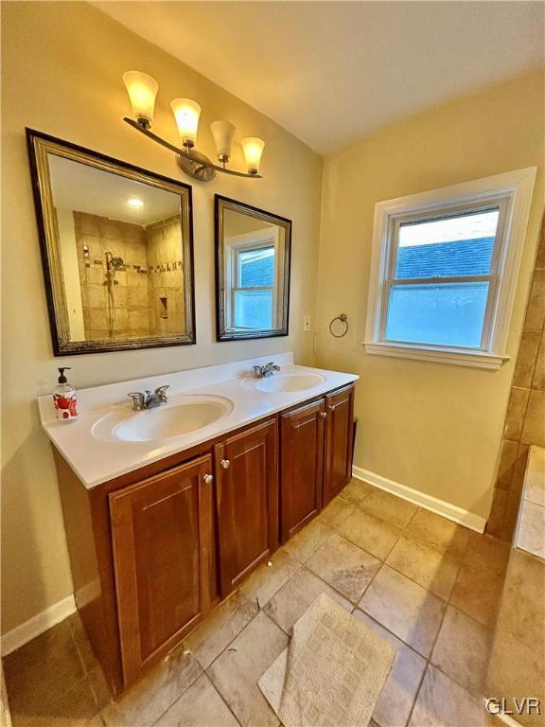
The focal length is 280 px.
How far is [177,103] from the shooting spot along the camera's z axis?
1199 millimetres

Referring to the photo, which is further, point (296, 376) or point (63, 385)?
point (296, 376)

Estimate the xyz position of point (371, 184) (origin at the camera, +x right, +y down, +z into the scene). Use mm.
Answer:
(685, -1242, 1937)

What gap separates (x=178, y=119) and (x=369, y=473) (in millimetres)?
2472

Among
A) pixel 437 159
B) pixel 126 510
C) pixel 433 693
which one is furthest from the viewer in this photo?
pixel 437 159

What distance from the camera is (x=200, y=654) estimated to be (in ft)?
3.65

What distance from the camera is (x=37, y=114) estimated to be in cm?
100

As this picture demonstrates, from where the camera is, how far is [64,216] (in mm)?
1097

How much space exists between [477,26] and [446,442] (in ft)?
6.71

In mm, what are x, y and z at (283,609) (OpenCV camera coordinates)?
(50, 1128, 1284)

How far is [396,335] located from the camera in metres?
2.00

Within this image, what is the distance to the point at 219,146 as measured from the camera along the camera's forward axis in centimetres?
136

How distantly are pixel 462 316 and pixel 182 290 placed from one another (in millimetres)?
1669

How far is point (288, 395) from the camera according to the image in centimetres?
147

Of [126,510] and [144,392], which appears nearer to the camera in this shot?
[126,510]

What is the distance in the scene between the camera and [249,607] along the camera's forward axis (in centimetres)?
129

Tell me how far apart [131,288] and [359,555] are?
1.85 m

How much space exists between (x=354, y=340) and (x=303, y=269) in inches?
26.8

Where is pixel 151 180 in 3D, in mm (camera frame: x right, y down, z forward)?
(-562, -853, 1303)

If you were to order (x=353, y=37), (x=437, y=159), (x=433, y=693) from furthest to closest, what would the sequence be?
(x=437, y=159)
(x=353, y=37)
(x=433, y=693)

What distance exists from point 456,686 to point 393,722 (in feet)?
0.95

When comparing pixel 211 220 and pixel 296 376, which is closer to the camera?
pixel 211 220

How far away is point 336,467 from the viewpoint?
1907mm
